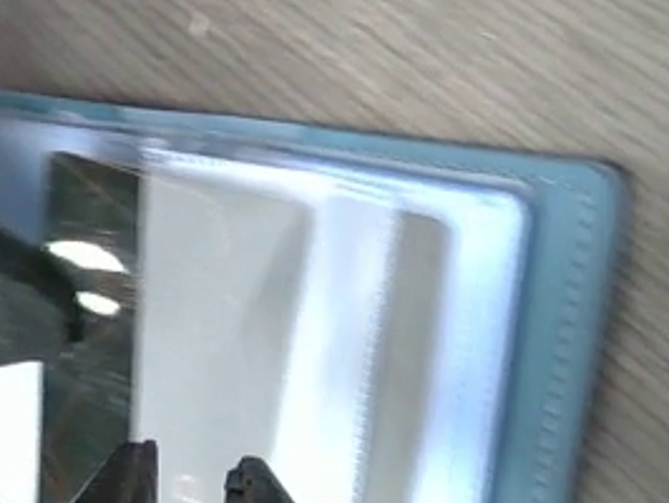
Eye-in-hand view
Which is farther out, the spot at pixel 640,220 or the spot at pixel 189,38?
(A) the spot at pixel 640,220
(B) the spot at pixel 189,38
B
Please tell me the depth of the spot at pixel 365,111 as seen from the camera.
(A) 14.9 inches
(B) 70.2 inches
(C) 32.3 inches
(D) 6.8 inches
D
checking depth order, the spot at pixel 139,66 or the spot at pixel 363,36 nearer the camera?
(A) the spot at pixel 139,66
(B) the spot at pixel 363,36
B
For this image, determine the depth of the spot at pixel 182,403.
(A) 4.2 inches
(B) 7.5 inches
B
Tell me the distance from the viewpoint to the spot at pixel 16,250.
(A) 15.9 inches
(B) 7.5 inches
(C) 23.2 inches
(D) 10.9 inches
B
